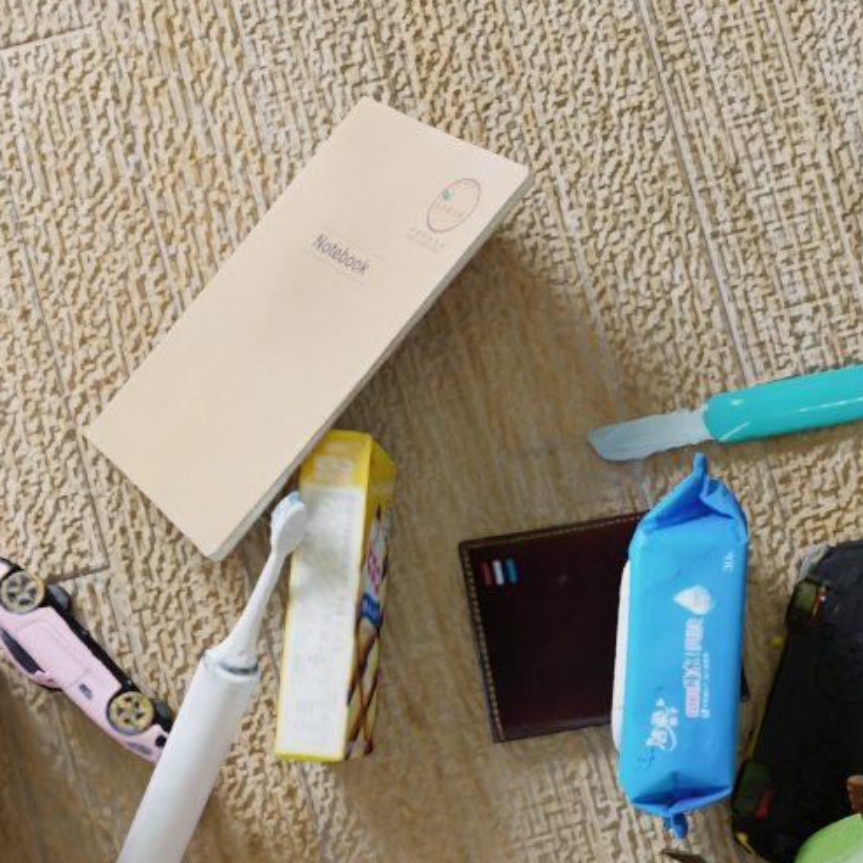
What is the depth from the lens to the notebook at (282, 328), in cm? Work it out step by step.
Edges: (452, 134), (150, 500)
Actual span across the line of sight: about 20.9 cm
Span in pixels = sqrt((452 - 150)^2 + (500 - 134)^2) = 475 px
Focal length: about 1610 px
Depth = focal length * actual span / span in pixels = 1610 * 20.9 / 475 = 70.8 cm
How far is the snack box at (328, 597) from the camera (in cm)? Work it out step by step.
Edges: (349, 430), (321, 763)
Actual span across the line of sight: about 14.7 cm
Span in pixels = sqrt((349 - 321)^2 + (763 - 430)^2) = 334 px
Depth = focal length * actual span / span in pixels = 1610 * 14.7 / 334 = 70.9 cm
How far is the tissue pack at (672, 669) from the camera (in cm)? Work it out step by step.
Edges: (701, 456), (676, 837)
Actual span across the line of sight: about 16.4 cm
Span in pixels = sqrt((701 - 676)^2 + (837 - 456)^2) = 382 px
Depth = focal length * actual span / span in pixels = 1610 * 16.4 / 382 = 69.1 cm
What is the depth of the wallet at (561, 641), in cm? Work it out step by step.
Edges: (550, 527), (550, 735)
Actual span across the line of sight: about 9.7 cm
Span in pixels = 735 - 527 = 208 px
Depth = focal length * actual span / span in pixels = 1610 * 9.7 / 208 = 75.1 cm
